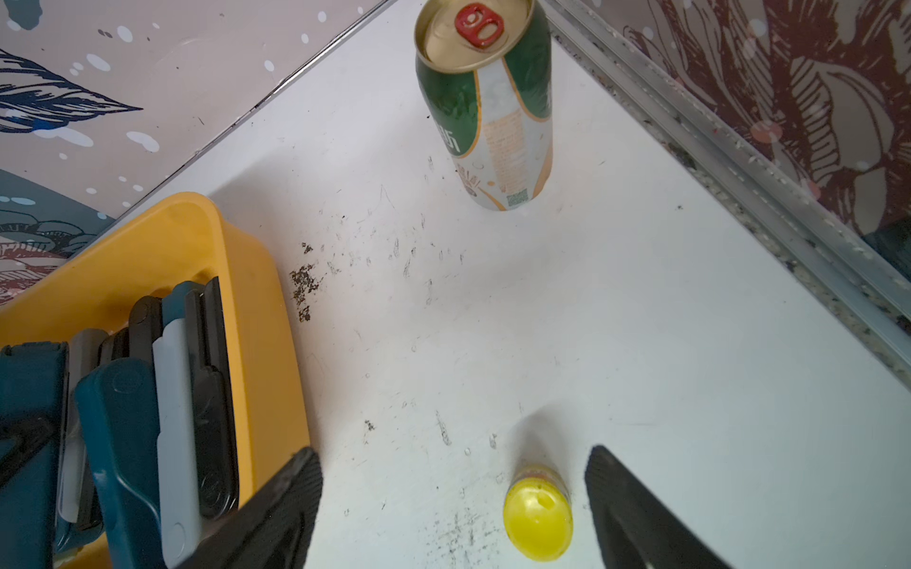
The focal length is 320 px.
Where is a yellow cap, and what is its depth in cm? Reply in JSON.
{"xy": [536, 508], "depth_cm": 15.5}
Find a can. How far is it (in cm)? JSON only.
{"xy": [482, 42], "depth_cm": 13.5}
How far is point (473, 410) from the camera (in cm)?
20.8
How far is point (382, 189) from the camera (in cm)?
27.7
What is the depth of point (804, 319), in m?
0.172
